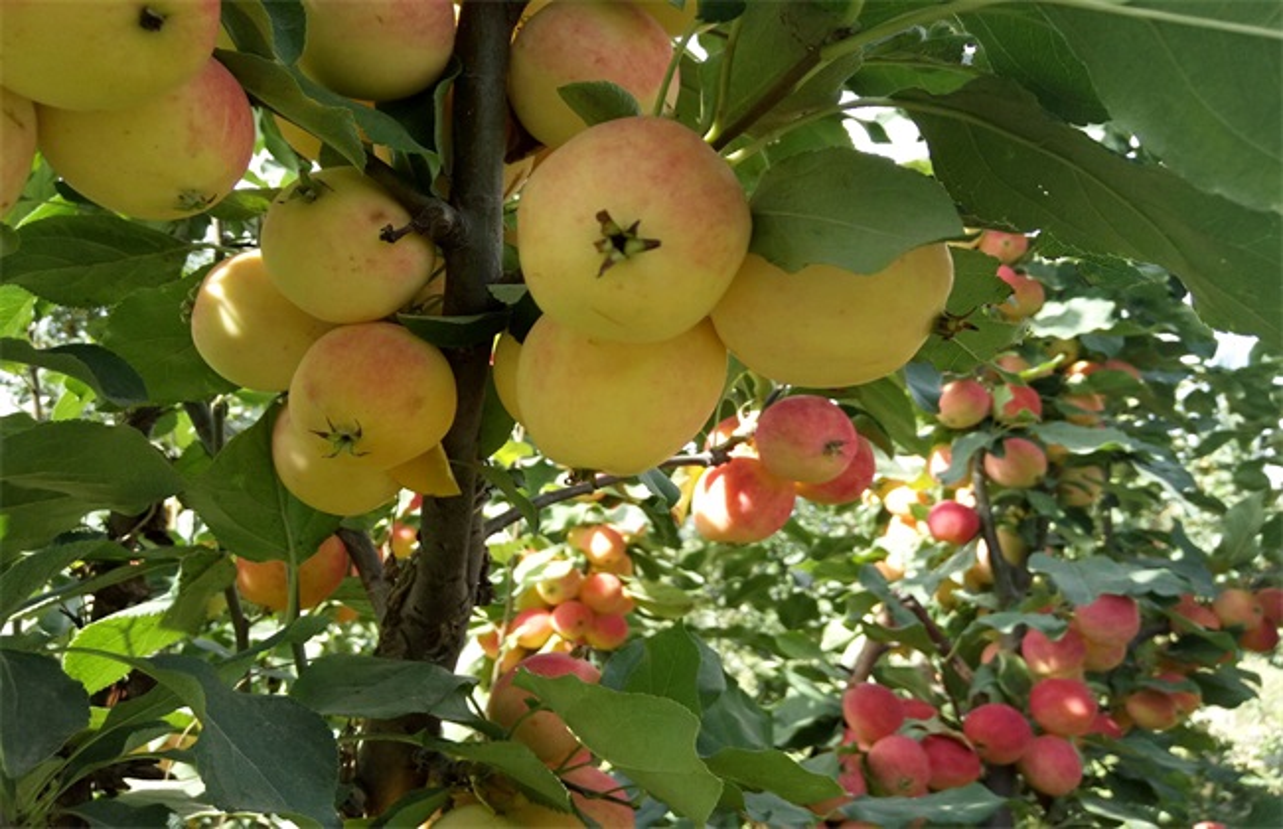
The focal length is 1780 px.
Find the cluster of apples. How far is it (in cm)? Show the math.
Location: (778, 468)
Opposite edges: (689, 512), (855, 429)
Size in pixels = √((855 - 689)² + (512 - 429)²) = 186 px
Real size ≈ 7.9 cm
Depth = focal length × real size / size in pixels = 1780 × 7.9 / 186 = 75.6 cm
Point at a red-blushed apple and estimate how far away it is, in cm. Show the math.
Location: (154, 147)
Opposite edges: (46, 158), (253, 137)
Size in pixels = √((253 - 46)² + (158 - 137)²) = 208 px
Real size ≈ 4.3 cm
Depth = focal length × real size / size in pixels = 1780 × 4.3 / 208 = 36.8 cm
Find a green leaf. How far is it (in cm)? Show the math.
Location: (636, 739)
Opposite edges: (518, 672), (719, 796)
Size in pixels = √((719 - 518)² + (796 - 672)²) = 236 px
Real size ≈ 5.7 cm
Depth = focal length × real size / size in pixels = 1780 × 5.7 / 236 = 43.0 cm
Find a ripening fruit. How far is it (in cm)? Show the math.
Location: (833, 318)
Opposite edges: (719, 334), (944, 301)
Size in pixels = √((944 - 719)² + (334 - 301)²) = 227 px
Real size ≈ 4.7 cm
Depth = focal length × real size / size in pixels = 1780 × 4.7 / 227 = 36.9 cm
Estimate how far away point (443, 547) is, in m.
0.473
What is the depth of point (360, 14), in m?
0.398
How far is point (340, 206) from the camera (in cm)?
41.4
